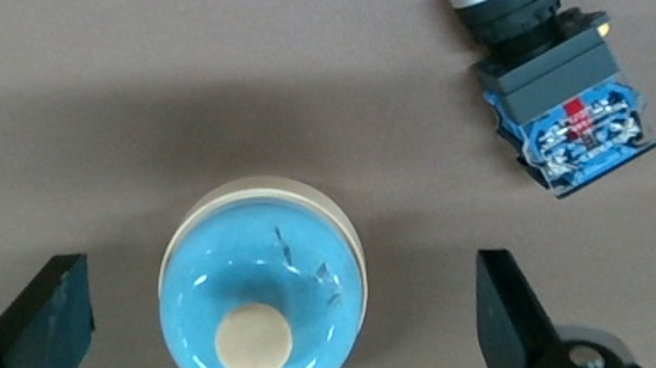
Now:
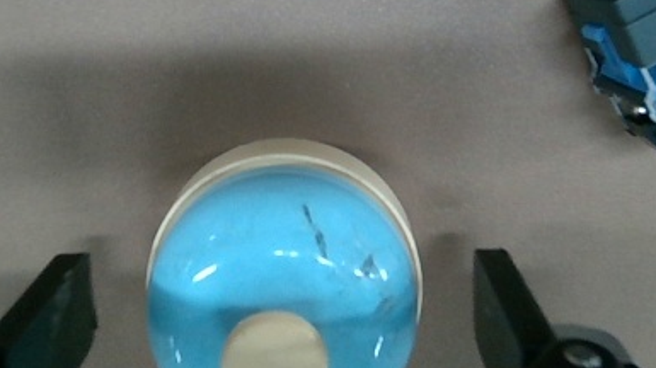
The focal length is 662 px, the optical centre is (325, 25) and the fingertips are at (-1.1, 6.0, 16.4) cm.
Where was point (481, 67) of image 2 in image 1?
[412, 120]
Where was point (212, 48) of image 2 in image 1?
[211, 100]
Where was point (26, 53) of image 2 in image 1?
[69, 97]
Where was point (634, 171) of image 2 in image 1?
[527, 198]
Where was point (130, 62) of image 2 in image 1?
[149, 105]
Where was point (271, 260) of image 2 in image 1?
[251, 267]
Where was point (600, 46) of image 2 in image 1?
[496, 107]
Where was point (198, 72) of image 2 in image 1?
[200, 118]
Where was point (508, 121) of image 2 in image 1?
[433, 161]
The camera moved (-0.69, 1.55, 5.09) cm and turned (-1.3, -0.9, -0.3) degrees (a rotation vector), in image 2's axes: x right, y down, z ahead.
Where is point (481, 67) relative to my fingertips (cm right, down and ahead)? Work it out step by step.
Match in image 1: (412, 120)
Lens distortion: small
With the camera's turn undone = (412, 120) rotated by (1.3, 0.9, 0.3) degrees = (422, 105)
Disparity in x = 422 − 481 = -59 px
Pixels from centre = 422 − 325 = 97 px
Depth = (focal length × move right − pixels from centre × move ahead) ÷ disparity = (662 × (-0.69) − 97 × 5.09) ÷ (-59) = (-456.78 − 493.73) ÷ (-59) = -950.51 ÷ (-59) = 16.1 cm
Right of the camera = (x − centre x) × depth ÷ focal length = (481 − 325) × 16.1 ÷ 662 = 3.8 cm
Down from the camera = (y − centre y) × depth ÷ focal length = (67 − 25) × 16.1 ÷ 662 = 1.0 cm
Offset = (right, down, depth) − fingertips = (3.8, 1.0, 16.1) − (-1.1, 6.0, 16.4) = (4.9, -5.0, -0.3) cm
Between the fingers? no
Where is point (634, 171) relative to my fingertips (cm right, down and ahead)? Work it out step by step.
Match in image 1: (527, 198)
Lens distortion: small
With the camera's turn undone = (527, 198) rotated by (1.3, 0.9, 0.3) degrees = (536, 184)
Disparity in x = 536 − 634 = -98 px
Pixels from centre = 536 − 325 = 211 px
Depth = (focal length × move right − pixels from centre × move ahead) ÷ disparity = (662 × (-0.69) − 211 × 5.09) ÷ (-98) = (-456.78 − 1073.99) ÷ (-98) = -1530.77 ÷ (-98) = 15.6 cm
Right of the camera = (x − centre x) × depth ÷ focal length = (634 − 325) × 15.6 ÷ 662 = 7.3 cm
Down from the camera = (y − centre y) × depth ÷ focal length = (171 − 25) × 15.6 ÷ 662 = 3.4 cm
Offset = (right, down, depth) − fingertips = (7.3, 3.4, 15.6) − (-1.1, 6.0, 16.4) = (8.4, -2.6, -0.8) cm
Between the fingers? no
